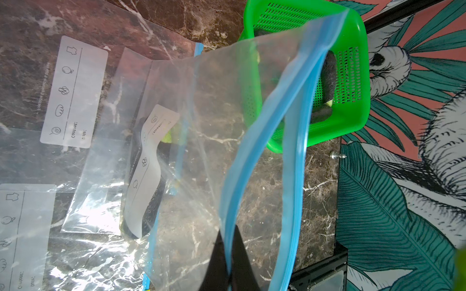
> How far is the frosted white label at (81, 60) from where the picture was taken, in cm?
23.1 cm
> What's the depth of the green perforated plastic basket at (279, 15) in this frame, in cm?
31.6 cm
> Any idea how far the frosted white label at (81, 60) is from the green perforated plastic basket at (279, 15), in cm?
34.1 cm
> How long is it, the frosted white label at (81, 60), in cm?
13.9 cm
